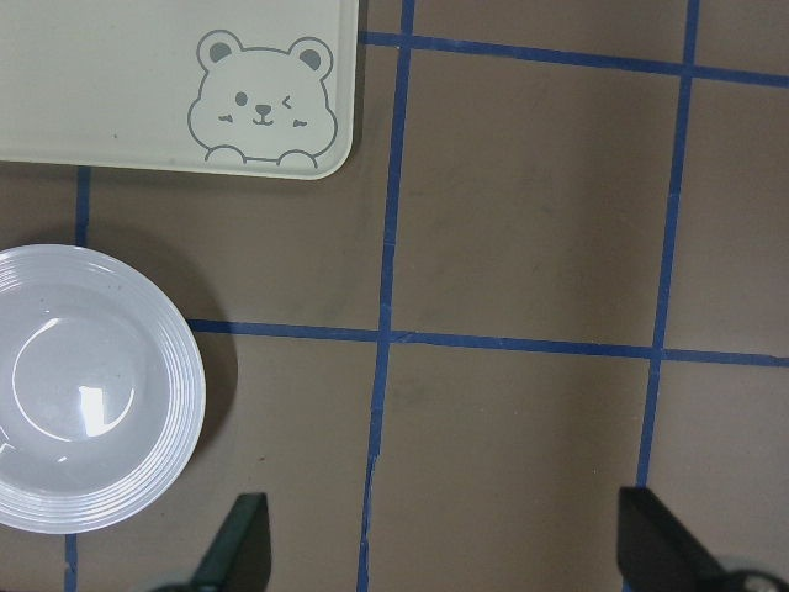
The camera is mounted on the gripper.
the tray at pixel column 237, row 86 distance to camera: 44.9 centimeters
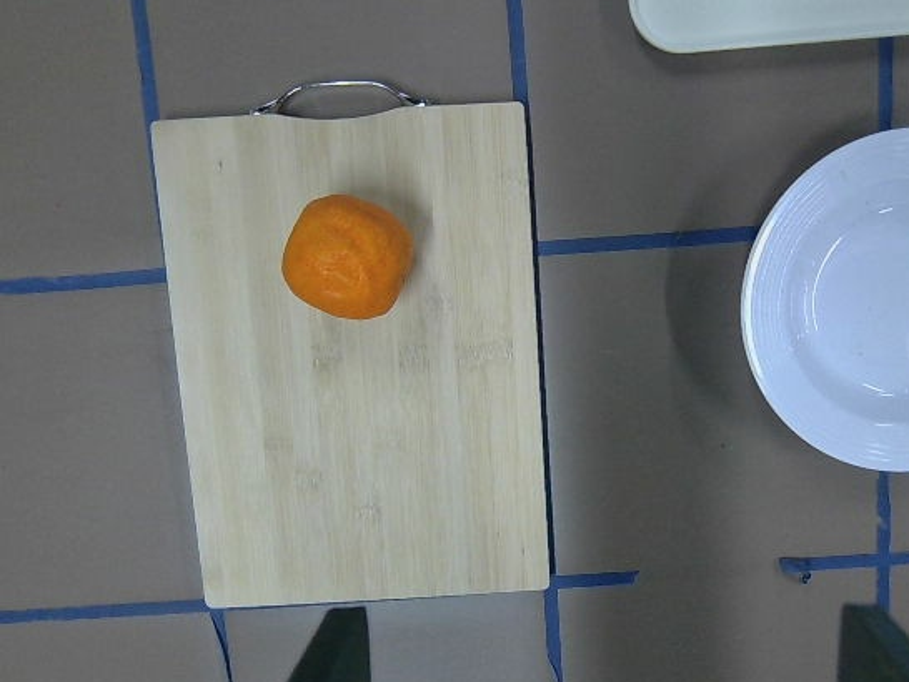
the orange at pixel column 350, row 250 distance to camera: 44.0 centimeters
